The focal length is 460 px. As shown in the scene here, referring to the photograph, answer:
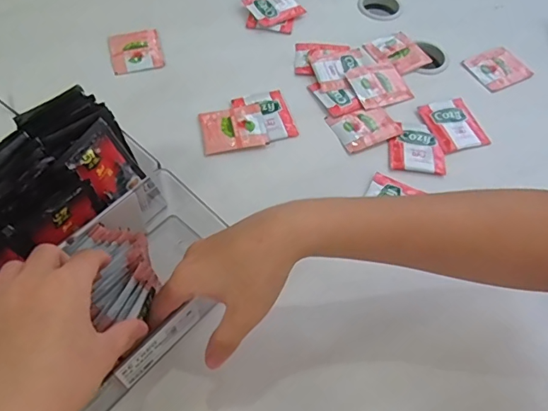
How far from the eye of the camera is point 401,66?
0.646 m

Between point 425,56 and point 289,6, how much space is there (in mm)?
209

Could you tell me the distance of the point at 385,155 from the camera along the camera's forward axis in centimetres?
54.3

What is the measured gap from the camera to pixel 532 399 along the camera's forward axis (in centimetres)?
40.5

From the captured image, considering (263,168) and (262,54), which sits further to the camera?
(262,54)

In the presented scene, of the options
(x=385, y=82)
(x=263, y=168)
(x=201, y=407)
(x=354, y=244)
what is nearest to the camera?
(x=354, y=244)

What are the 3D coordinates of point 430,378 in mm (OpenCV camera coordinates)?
(140, 155, 414)

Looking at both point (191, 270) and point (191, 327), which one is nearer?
point (191, 270)

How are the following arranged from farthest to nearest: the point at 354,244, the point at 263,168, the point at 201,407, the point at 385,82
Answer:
the point at 385,82, the point at 263,168, the point at 201,407, the point at 354,244

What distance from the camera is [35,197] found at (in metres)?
0.385

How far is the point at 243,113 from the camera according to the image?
1.850 ft

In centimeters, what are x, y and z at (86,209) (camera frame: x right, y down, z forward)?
(-16.6, 0.3, 40.6)

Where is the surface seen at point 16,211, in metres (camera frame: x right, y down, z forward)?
(-0.210, 0.005, 0.375)

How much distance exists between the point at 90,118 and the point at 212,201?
14.7 cm

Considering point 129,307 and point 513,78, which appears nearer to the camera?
point 129,307

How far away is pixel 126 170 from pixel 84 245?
0.101m

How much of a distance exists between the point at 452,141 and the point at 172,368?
0.407 metres

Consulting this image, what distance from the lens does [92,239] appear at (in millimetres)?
385

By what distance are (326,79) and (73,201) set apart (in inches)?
13.79

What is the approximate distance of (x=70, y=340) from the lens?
26.4 cm

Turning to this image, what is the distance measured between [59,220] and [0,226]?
0.043m

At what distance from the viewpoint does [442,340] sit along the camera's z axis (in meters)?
0.427

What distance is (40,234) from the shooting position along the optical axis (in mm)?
380
